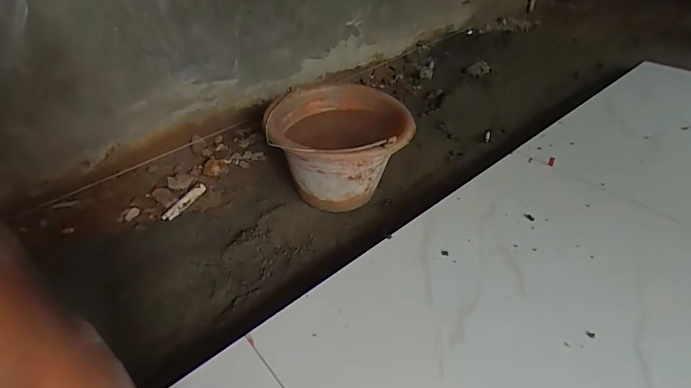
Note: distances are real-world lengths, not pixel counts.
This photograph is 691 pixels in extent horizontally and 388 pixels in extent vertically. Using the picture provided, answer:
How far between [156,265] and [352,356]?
36.2cm

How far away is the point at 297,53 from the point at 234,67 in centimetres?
16.7

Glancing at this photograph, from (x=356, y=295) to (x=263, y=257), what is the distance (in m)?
0.205

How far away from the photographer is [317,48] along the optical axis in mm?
1028

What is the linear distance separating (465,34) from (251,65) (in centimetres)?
69.8

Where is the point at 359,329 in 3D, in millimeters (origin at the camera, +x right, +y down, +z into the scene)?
(17, 172, 521)

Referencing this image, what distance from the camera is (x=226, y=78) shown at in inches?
35.93

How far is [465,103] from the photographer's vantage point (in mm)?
980

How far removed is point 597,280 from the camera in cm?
53.8

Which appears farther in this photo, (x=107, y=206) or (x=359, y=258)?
(x=107, y=206)

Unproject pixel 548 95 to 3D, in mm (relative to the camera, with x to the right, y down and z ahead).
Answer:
(478, -233, 967)

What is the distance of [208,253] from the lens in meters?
0.713

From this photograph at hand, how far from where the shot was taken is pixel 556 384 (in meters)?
0.448

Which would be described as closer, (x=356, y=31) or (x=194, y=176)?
(x=194, y=176)

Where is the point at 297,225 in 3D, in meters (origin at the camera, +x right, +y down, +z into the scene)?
(-0.087, 0.056, 0.738)

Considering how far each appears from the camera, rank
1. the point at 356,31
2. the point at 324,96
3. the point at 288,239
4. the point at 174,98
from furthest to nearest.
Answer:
1. the point at 356,31
2. the point at 174,98
3. the point at 324,96
4. the point at 288,239

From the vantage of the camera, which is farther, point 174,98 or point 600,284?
point 174,98

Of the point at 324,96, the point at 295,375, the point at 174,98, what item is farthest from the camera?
the point at 174,98

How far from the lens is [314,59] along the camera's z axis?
3.420 ft

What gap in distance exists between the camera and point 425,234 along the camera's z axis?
632 millimetres

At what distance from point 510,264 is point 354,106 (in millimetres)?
408

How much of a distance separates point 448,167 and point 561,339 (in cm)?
41.0

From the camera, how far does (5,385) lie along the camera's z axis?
242mm
